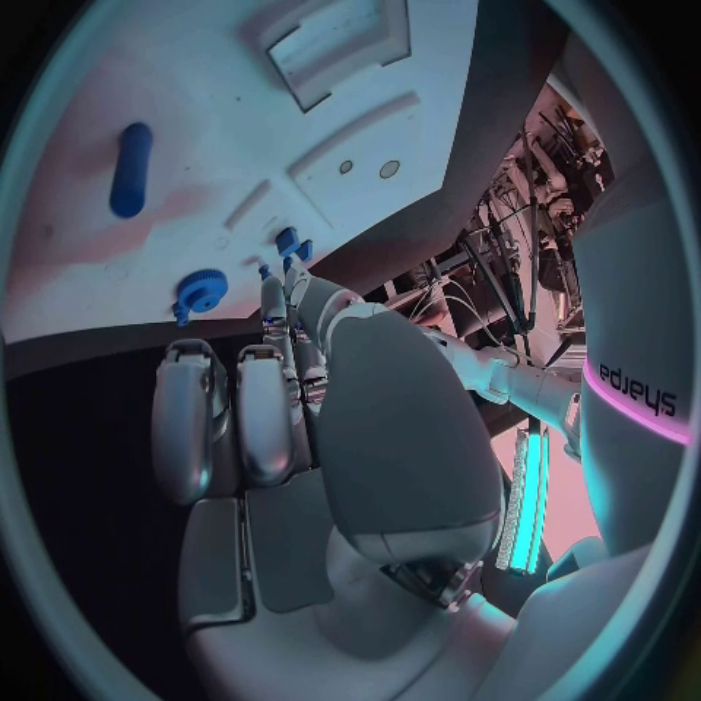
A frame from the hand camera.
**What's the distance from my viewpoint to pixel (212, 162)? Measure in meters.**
Approx. 0.088 m

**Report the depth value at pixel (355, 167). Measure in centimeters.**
Approx. 14.7 cm

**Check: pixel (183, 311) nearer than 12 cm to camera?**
No

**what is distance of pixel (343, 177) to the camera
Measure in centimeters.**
Approx. 15.4 cm

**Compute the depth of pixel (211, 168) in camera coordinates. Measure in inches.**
Approx. 3.6 in

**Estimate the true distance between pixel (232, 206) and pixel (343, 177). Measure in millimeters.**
Approx. 99 mm

